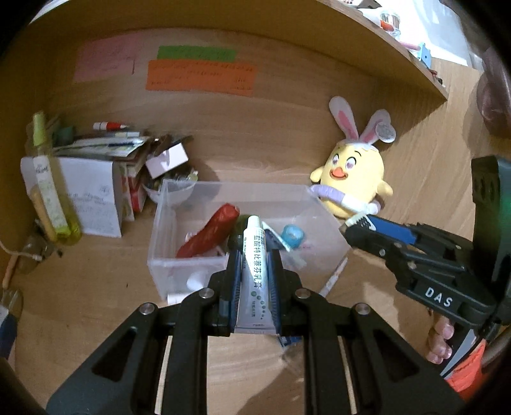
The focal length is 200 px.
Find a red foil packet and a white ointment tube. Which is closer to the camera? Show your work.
Red foil packet: at (209, 235), depth: about 26.0 cm
White ointment tube: at (254, 275), depth: about 10.5 cm
Compare the depths: 10.5 < 26.0
Closer: white ointment tube
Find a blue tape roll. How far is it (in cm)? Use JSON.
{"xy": [292, 236], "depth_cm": 32.3}
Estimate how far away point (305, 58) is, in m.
0.318
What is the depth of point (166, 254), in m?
0.233
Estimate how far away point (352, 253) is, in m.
0.342
